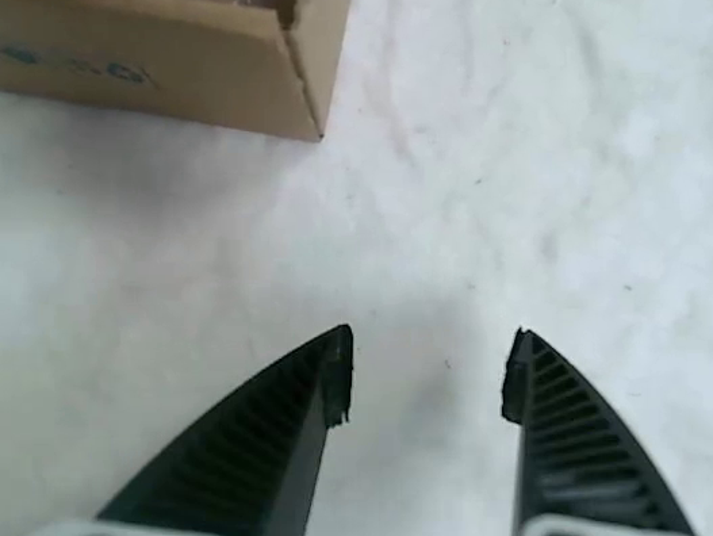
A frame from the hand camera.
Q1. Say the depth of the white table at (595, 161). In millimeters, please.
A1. 155 mm

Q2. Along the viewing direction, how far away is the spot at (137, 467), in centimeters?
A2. 15.5 cm

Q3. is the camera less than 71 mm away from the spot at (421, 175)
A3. no

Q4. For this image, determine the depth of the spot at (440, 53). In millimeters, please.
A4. 163 mm

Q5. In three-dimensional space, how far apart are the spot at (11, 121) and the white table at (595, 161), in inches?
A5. 6.2 in

